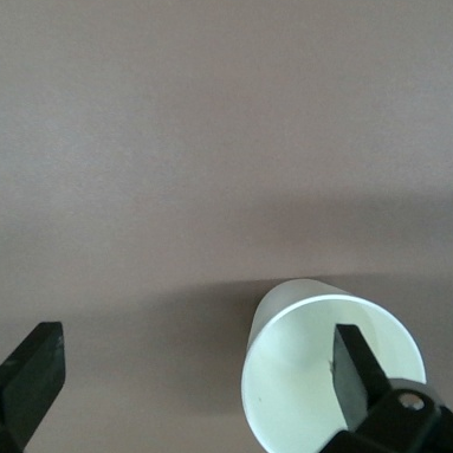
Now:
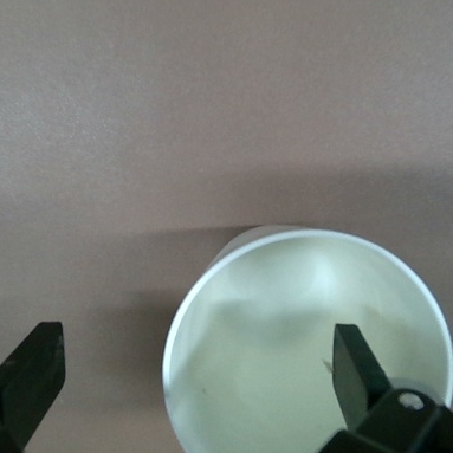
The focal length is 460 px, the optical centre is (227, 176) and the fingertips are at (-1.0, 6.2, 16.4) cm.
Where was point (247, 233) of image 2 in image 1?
[277, 289]
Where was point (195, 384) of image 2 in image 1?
[255, 398]
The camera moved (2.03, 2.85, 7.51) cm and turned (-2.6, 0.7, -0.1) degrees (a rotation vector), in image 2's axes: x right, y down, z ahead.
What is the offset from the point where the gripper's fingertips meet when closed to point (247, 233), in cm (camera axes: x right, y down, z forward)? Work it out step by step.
Same point in image 1: (277, 289)
Lens distortion: small
Without the rotation = (277, 289) rotated by (2.6, -0.7, 0.1) degrees = (271, 267)
Parallax in y = 267 − 233 = 34 px
Pixels from centre = 267 − 176 = 91 px
Depth = (focal length × move down − pixels from centre × move ahead) / parallax = (460 × 2.85 − 91 × 7.51) / 34 = (1311 − 683.41) / 34 = 627.59 / 34 = 18.5 cm
Right of the camera = (x − centre x) × depth / focal length = (247 − 227) × 18.5 / 460 = 0.8 cm
Down from the camera = (y − centre y) × depth / focal length = (233 − 176) × 18.5 / 460 = 2.3 cm
From the fingertips = (right, down, depth) − fingertips = (0.8, 2.3, 18.5) − (-1.0, 6.2, 16.4) = (1.8, -3.9, 2.1) cm
Would closing now pinch that exact spot? no
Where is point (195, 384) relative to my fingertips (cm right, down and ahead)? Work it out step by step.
Same point in image 1: (255, 398)
Lens distortion: small
Without the rotation = (255, 398) rotated by (2.6, -0.7, 0.1) degrees = (248, 373)
Parallax in x = 248 − 195 = 53 px
Pixels from centre = 248 − 227 = 21 px
Depth = (focal length × move right − pixels from centre × move ahead) / parallax = (460 × 2.03 − 21 × 7.51) / 53 = (933.8 − 157.71) / 53 = 776.09 / 53 = 14.6 cm
Right of the camera = (x − centre x) × depth / focal length = (195 − 227) × 14.6 / 460 = -1.0 cm
Down from the camera = (y − centre y) × depth / focal length = (384 − 176) × 14.6 / 460 = 6.6 cm
From the fingertips = (right, down, depth) − fingertips = (-1.0, 6.6, 14.6) − (-1.0, 6.2, 16.4) = (0.0, 0.4, -1.8) cm
Would closing now pinch that exact spot? yes
